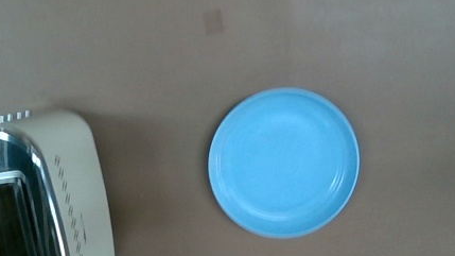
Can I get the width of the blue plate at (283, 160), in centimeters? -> 19.8cm.
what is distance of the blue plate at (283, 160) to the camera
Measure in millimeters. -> 553mm.
